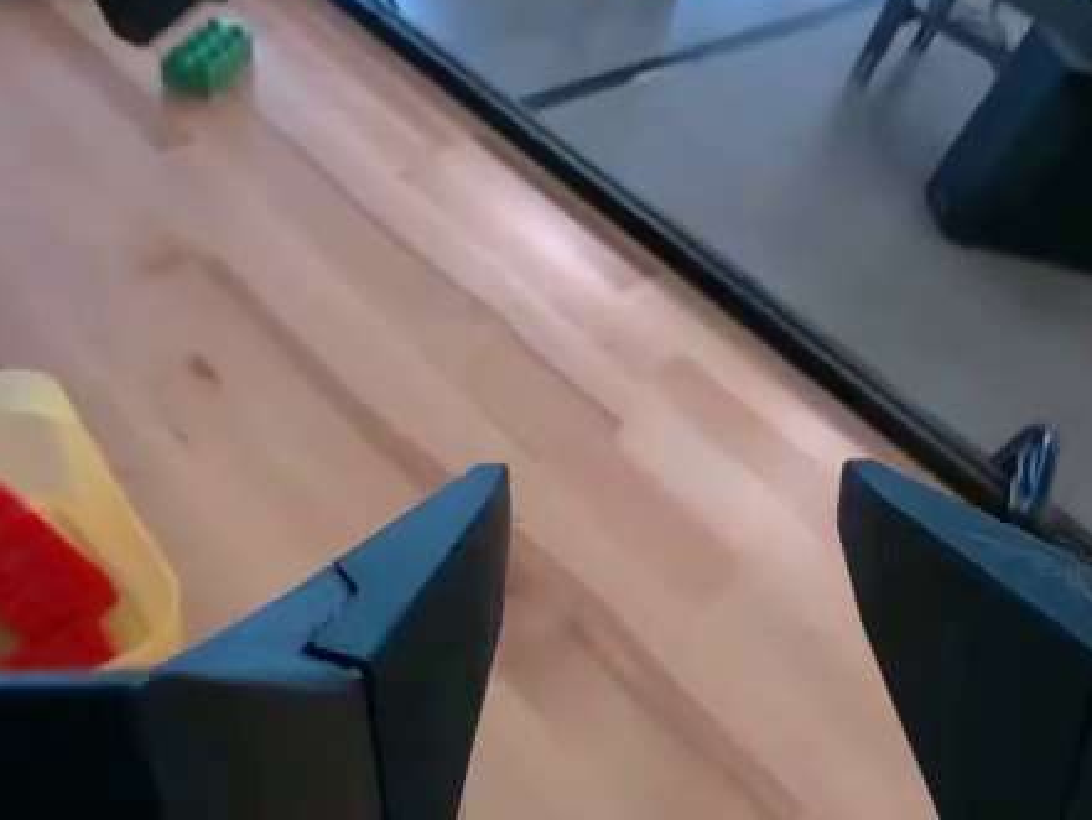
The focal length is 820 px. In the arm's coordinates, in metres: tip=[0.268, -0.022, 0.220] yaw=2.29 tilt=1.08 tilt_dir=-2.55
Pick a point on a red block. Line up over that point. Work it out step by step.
Red block: pixel (6, 556)
Where the gripper would land: below the picture
Gap right in the picture ~ -0.184 m
Gap up in the picture ~ 0.080 m
Picture right, in the arm's axes = (cos(yaw), sin(yaw)) = (cos(2.29), sin(2.29)) = (-0.659, 0.752)
Picture up, in the arm's axes = (-sin(yaw), cos(yaw)) = (-0.752, -0.659)
Move = gap right * picture right + gap up * picture up = -0.184 * (-0.659, 0.752) + 0.080 * (-0.752, -0.659) = (0.061, -0.191) m
Goal = tip + move = (0.268, -0.022) + (0.061, -0.191) = (0.329, -0.213) m
Length of the move = sqrt(0.061**2 + (-0.191)**2) = 0.201 m
Lined up before moving (within 0.02 m)? 0.201 >= 0.02, so no
